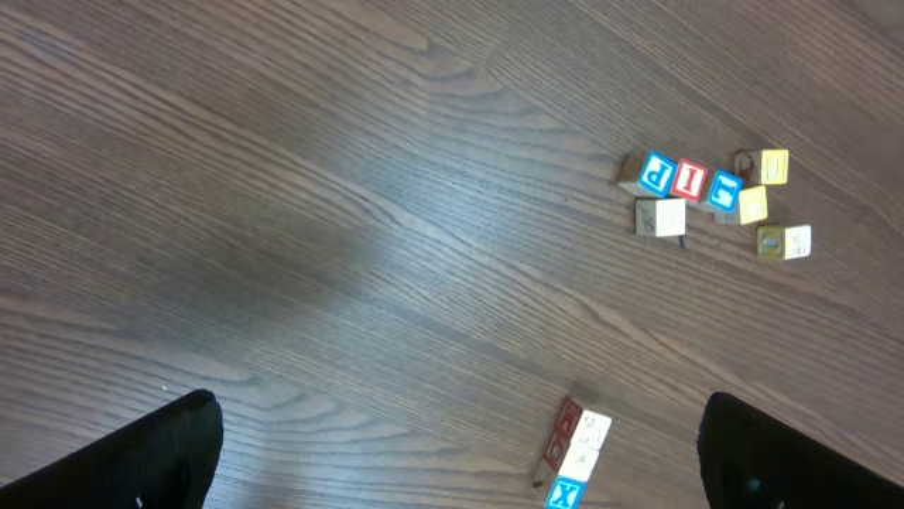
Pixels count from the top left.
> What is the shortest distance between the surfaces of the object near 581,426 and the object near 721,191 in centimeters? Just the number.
19.9
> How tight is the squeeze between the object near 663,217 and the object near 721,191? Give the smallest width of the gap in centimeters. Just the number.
1.9
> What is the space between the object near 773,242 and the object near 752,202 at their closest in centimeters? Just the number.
2.6
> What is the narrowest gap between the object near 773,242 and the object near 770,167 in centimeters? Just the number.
4.1
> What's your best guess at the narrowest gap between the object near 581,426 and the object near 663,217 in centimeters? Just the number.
15.4
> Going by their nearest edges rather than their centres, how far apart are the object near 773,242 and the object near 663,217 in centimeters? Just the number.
11.1
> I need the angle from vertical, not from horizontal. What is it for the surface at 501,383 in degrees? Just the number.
90
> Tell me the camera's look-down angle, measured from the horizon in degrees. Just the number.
74
